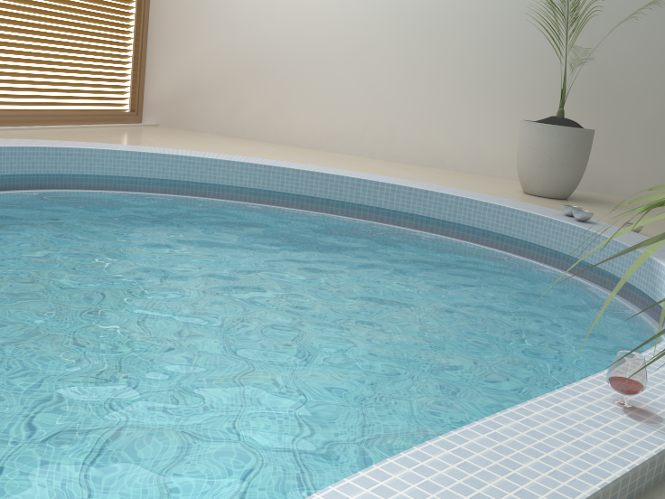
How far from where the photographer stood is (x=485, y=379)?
314 cm

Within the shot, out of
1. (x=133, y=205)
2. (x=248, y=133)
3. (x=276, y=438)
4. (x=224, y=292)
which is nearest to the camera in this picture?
(x=276, y=438)

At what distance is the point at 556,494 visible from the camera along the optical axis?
157 cm

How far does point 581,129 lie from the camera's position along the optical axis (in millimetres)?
6793

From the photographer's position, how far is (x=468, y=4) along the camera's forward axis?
8.06 m

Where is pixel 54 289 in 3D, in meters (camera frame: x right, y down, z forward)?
(-1.25, 0.18, 3.66)

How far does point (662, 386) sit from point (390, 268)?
8.61ft

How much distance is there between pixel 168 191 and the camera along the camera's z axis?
6.50 meters

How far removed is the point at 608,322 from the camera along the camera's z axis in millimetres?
4172

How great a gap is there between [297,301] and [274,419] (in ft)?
4.49

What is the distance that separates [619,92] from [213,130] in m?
4.46

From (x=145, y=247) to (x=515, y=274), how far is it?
7.46 ft

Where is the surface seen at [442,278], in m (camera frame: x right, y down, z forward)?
(0.65, 0.17, 4.70)

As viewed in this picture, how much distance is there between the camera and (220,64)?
912 centimetres

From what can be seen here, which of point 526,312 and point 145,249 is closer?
point 526,312

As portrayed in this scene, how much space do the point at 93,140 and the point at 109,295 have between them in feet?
13.0

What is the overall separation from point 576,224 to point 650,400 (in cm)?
313

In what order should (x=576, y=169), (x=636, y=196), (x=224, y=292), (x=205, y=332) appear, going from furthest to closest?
(x=636, y=196), (x=576, y=169), (x=224, y=292), (x=205, y=332)

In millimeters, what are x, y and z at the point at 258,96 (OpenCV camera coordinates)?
(-826, -1722, 9019)

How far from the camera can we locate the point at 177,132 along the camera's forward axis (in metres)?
9.01

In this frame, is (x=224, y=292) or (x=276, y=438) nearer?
(x=276, y=438)

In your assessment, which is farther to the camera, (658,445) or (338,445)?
(338,445)

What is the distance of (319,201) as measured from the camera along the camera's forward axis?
648 cm
